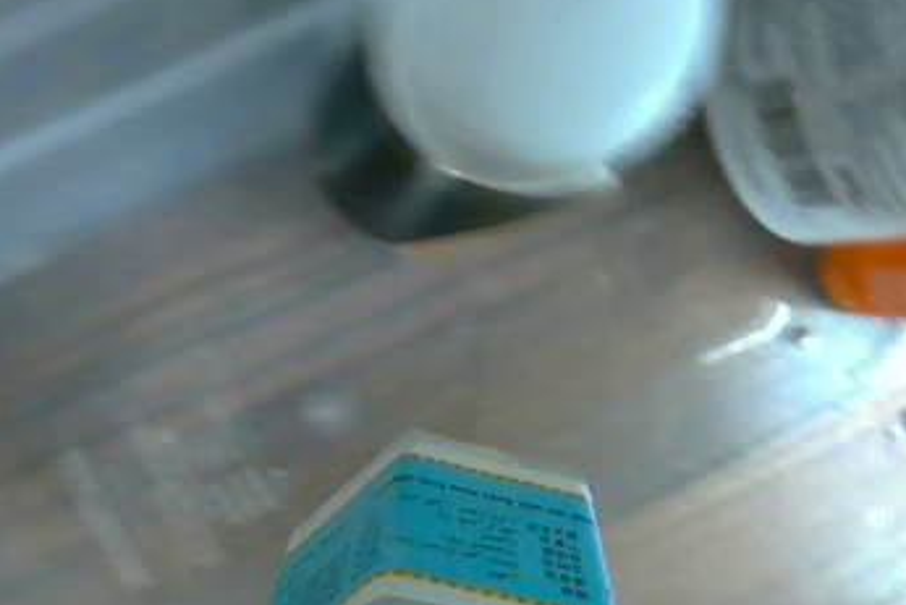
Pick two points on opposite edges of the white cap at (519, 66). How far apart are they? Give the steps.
Physical span ≈ 3.2 cm
Edge pixels: (370, 66), (710, 66)
Apparent span = 710 − 370 = 340 px
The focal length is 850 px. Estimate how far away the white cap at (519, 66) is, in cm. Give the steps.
Depth = focal length × physical span / apparent span = 850 × 3.2 / 340 = 8.0 cm
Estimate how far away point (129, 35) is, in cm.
17.8
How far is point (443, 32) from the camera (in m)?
0.076
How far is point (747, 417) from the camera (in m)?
0.207
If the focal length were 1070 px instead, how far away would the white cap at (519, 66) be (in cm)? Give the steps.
Depth = focal length × physical span / apparent span = 1070 × 3.2 / 340 = 10.1 cm
